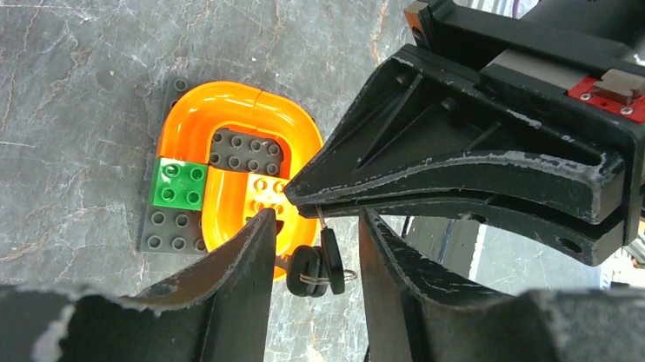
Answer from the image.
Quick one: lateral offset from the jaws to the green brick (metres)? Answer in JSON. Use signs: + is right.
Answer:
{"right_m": -0.090}
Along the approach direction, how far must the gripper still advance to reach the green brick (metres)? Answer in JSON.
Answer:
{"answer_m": 0.072}
